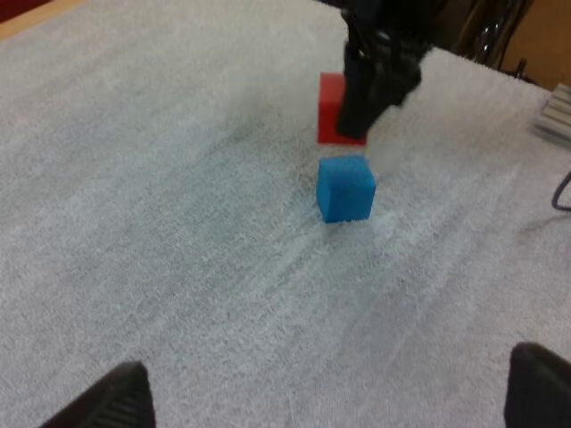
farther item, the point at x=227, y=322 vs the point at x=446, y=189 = point at x=446, y=189
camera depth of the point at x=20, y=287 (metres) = 0.392
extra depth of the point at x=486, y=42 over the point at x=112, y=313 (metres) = 0.825
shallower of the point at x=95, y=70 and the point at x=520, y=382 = point at x=520, y=382
